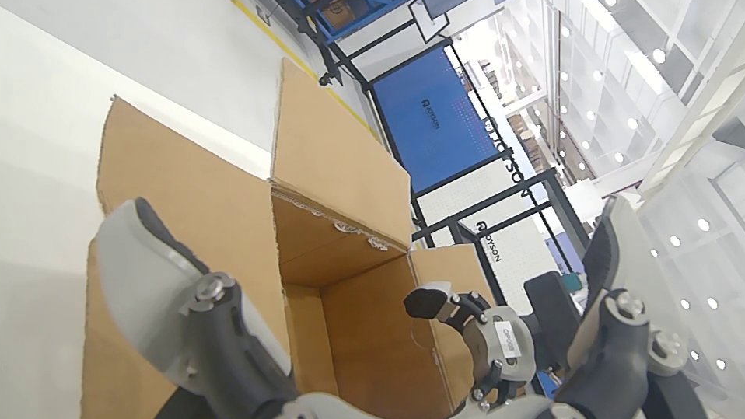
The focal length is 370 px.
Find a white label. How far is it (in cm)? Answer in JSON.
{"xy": [505, 332], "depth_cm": 36.0}
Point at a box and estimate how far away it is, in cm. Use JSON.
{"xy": [315, 241], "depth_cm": 41.4}
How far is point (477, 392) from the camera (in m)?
0.330
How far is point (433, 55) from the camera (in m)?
3.823
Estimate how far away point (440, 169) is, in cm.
349.9
